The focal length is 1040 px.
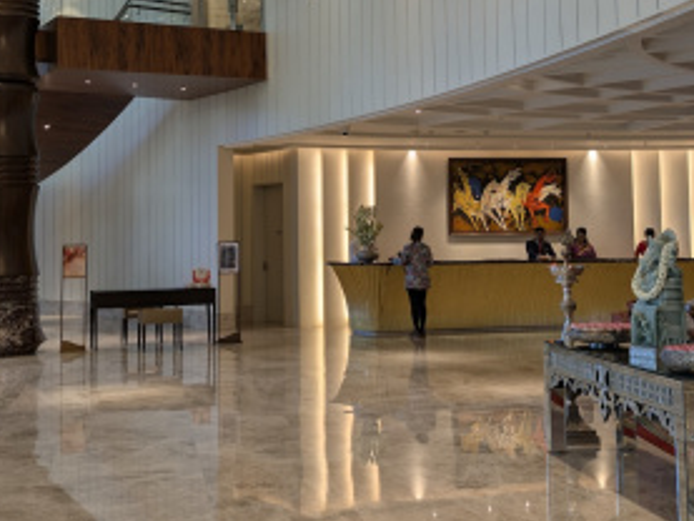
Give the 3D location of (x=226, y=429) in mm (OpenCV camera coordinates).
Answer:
(-899, 1246, 7789)

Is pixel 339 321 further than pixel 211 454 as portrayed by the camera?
Yes

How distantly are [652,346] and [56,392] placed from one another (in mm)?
6086

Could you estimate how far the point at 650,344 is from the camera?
565 centimetres

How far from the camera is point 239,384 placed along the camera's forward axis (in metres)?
10.3

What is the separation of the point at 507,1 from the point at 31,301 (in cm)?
721

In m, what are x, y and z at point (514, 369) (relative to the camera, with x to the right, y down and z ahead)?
(1.76, 1.13, 11.22)

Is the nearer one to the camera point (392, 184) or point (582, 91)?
point (582, 91)

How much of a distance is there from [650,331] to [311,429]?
2.96 m

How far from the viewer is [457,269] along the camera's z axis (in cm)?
1577

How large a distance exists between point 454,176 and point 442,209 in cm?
61

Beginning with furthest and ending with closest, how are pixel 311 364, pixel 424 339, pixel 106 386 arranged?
pixel 424 339
pixel 311 364
pixel 106 386

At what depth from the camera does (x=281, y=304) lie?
17.9 m

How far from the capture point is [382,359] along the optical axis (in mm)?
12386

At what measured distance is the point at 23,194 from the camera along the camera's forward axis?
1293cm

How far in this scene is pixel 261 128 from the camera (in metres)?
15.2

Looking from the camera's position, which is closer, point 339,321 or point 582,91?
point 582,91

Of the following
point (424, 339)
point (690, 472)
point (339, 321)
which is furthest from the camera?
point (339, 321)

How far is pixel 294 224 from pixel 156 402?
821 centimetres

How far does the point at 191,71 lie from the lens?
47.3 feet

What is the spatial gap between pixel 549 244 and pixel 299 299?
4229 millimetres

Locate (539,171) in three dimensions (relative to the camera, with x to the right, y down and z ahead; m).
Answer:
(3.38, -1.58, 18.43)

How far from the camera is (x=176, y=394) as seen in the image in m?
9.61
